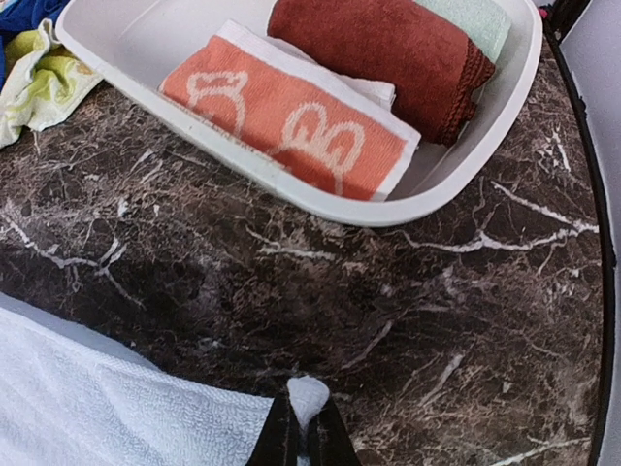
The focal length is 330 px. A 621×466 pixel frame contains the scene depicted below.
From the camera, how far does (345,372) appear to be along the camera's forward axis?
0.190 metres

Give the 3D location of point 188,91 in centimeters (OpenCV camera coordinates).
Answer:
(-5.9, -7.4, 15.6)

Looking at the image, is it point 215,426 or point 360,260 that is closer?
point 215,426

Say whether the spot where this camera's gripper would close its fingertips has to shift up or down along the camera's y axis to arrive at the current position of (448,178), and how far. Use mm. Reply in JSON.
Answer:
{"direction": "up", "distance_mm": 76}

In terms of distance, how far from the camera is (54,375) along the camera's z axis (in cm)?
16.2

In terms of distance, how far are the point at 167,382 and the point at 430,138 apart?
0.700ft

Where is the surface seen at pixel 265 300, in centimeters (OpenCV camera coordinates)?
(-2.2, 4.2, 20.4)

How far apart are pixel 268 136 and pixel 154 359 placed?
0.519 feet

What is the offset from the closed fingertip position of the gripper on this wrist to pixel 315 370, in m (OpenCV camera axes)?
(0.008, 0.031, 0.097)

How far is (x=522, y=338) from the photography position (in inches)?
7.40

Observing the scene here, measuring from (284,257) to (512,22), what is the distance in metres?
0.256

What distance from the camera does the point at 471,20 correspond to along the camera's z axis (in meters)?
0.189

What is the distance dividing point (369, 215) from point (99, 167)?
0.225m

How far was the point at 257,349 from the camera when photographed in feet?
0.641

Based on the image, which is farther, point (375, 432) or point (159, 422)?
point (375, 432)

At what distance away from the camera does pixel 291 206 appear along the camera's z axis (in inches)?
8.66

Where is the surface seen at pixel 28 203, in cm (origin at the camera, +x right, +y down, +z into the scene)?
(-24.8, -2.8, 23.1)

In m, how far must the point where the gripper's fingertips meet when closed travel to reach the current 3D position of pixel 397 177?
0.102

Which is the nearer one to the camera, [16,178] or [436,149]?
[436,149]

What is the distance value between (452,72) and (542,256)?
148mm

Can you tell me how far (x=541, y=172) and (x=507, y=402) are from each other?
180 millimetres

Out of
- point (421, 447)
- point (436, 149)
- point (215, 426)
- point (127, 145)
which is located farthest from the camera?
point (127, 145)

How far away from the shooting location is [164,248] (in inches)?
8.48

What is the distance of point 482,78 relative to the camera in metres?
0.179

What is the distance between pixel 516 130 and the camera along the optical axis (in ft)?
0.759

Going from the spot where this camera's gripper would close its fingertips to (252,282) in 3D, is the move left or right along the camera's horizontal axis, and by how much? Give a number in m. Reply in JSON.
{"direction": "left", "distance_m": 0.031}

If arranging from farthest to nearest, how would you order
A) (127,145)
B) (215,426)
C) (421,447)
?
1. (127,145)
2. (421,447)
3. (215,426)
